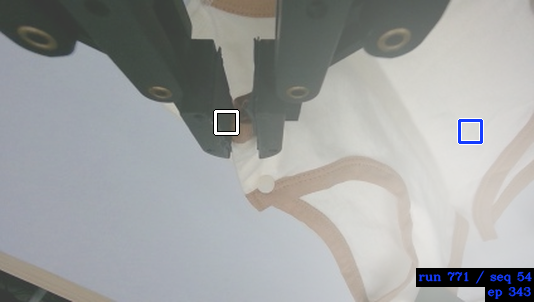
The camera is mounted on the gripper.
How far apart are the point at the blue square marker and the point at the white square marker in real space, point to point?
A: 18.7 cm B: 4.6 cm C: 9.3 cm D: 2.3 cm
A

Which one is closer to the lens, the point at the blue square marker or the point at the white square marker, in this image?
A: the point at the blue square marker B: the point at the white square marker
B

